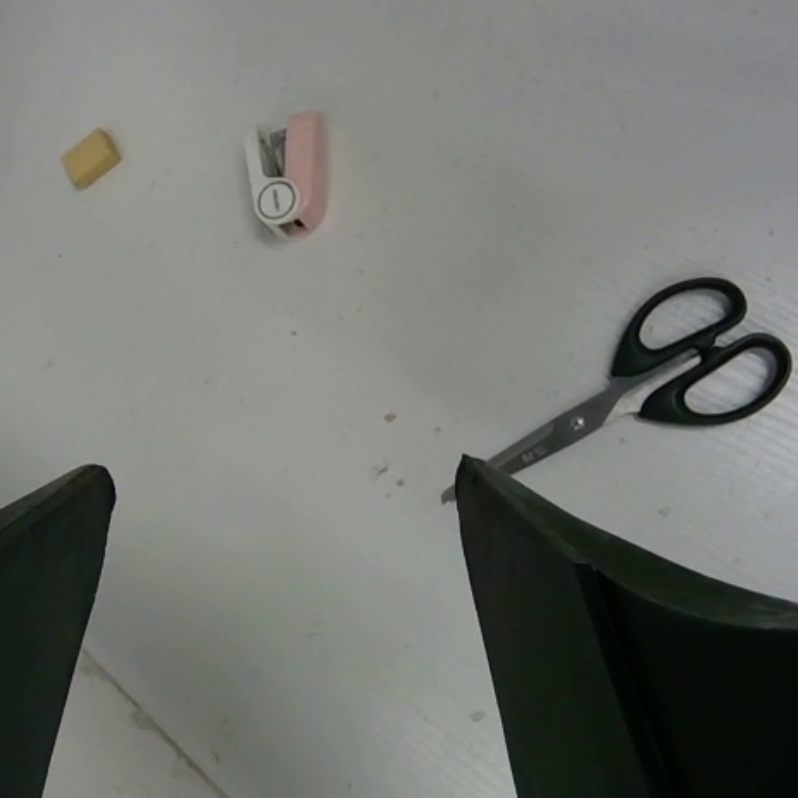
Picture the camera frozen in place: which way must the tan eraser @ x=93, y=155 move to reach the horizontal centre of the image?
right

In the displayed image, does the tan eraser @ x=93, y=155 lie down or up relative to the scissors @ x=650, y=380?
up

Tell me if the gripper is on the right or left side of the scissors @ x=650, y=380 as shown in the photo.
left

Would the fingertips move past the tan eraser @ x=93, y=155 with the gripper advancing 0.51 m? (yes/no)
yes

